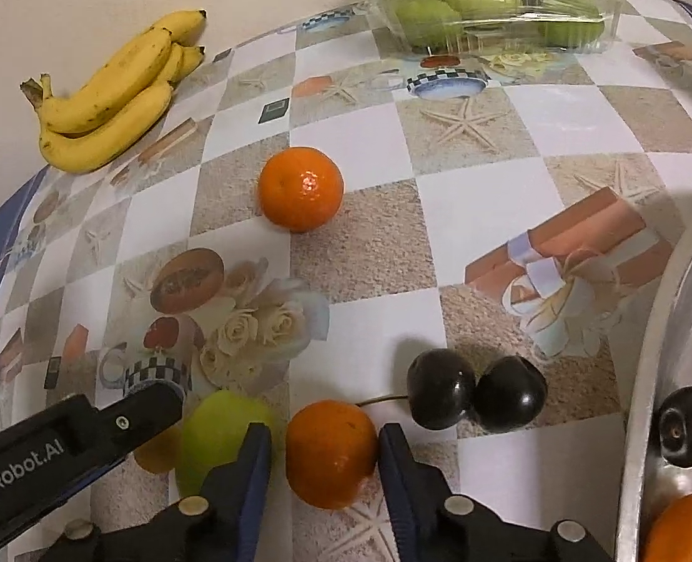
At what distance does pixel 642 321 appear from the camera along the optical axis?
0.402 feet

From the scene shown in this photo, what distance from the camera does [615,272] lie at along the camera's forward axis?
0.442 feet

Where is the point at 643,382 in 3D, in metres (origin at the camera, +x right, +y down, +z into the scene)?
(0.090, 0.026, 0.087)

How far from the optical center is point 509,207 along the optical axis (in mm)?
163

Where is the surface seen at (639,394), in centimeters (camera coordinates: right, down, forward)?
(8.8, 2.9, 8.6)

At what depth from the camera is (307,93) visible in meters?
0.25

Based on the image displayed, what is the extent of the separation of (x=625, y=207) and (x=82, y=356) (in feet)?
1.07

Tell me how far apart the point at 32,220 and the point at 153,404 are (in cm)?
39.2

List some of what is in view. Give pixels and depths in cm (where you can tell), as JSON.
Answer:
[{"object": "tangerine", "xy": [330, 454], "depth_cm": 10.7}, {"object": "counter", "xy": [478, 112], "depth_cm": 19.3}, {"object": "silver tray", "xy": [652, 406]}]

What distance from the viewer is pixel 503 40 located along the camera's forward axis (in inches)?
8.33

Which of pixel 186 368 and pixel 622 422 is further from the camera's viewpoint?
pixel 186 368

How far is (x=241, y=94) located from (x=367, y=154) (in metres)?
0.15

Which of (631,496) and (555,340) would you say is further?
(555,340)

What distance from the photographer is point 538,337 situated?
13.5 cm

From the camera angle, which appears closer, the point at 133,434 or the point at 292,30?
the point at 133,434

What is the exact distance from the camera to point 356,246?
0.18m

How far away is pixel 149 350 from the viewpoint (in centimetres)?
19.0

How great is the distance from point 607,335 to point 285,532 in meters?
0.15
